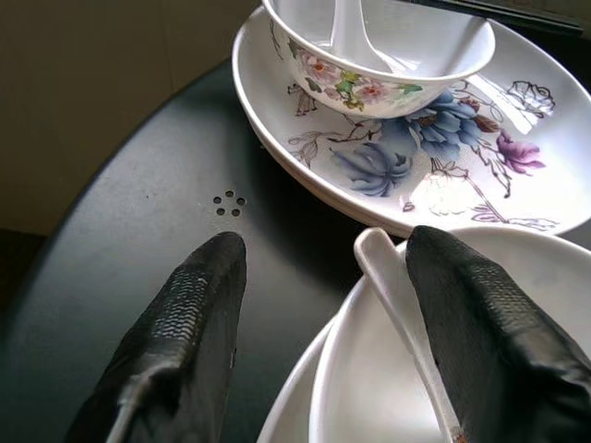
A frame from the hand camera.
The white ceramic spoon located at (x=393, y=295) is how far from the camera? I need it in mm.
109 mm
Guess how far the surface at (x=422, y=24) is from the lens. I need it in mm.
223 mm
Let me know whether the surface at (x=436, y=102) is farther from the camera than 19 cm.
Yes
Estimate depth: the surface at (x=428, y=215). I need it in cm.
19.1 cm
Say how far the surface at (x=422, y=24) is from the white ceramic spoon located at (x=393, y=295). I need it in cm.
18.6 cm
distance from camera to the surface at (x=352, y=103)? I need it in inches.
7.6 in
